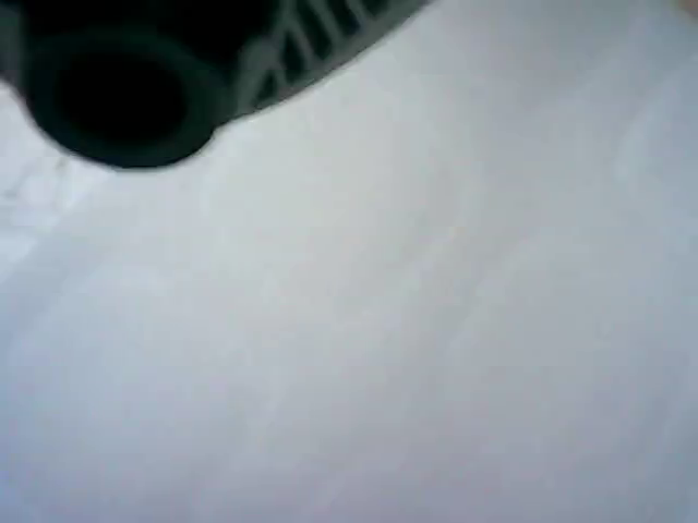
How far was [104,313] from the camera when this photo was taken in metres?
0.25

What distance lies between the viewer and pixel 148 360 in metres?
0.26

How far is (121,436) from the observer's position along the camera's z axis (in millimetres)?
261

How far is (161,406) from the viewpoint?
260 mm

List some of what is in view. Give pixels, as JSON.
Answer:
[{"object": "held sleeve", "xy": [121, 99]}]

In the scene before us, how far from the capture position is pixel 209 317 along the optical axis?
0.838 feet

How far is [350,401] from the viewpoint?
0.27 m

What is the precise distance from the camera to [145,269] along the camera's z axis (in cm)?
25.0

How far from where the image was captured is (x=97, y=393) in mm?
257
